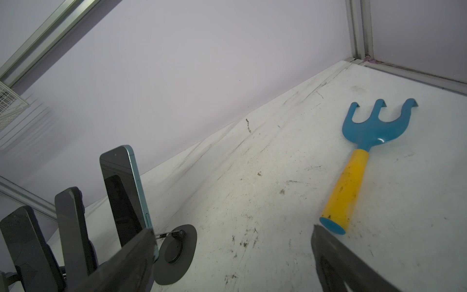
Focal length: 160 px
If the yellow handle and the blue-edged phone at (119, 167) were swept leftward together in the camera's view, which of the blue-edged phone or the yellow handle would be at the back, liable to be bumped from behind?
the yellow handle
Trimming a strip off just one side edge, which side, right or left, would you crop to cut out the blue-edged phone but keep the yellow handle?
left
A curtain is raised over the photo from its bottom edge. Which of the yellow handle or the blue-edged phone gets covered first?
the yellow handle
